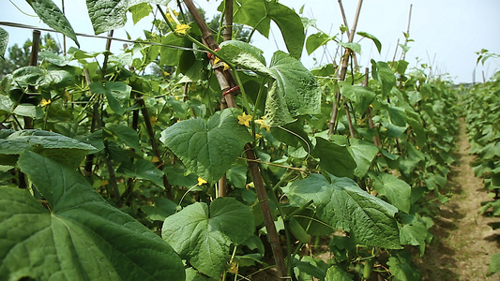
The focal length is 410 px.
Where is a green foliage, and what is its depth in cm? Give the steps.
Position in the image: (208, 143)
Opposite edges: (170, 148), (250, 138)
Size in the image = sqrt((250 - 170)^2 + (148 - 138)^2) = 81 px
Actual size: about 13.9 cm
Depth = focal length * actual size / size in the image = 410 * 13.9 / 81 = 70.4 cm
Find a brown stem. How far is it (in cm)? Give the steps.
Position in the image: (154, 144)
Opposite edges: (139, 95), (171, 199)
Size in the image = sqrt((171 - 139)^2 + (199 - 95)^2) = 109 px
Actual size: about 35.5 cm
Depth = focal length * actual size / size in the image = 410 * 35.5 / 109 = 133.5 cm
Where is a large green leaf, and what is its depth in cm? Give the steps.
Position in the image: (349, 209)
Opposite edges: (295, 181), (399, 236)
Size in the image = sqrt((399 - 295)^2 + (236 - 181)^2) = 118 px
Actual size: about 22.1 cm
Depth = focal length * actual size / size in the image = 410 * 22.1 / 118 = 76.8 cm
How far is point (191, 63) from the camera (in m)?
0.88
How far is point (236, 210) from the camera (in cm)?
76.1
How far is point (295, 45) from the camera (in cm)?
86.4
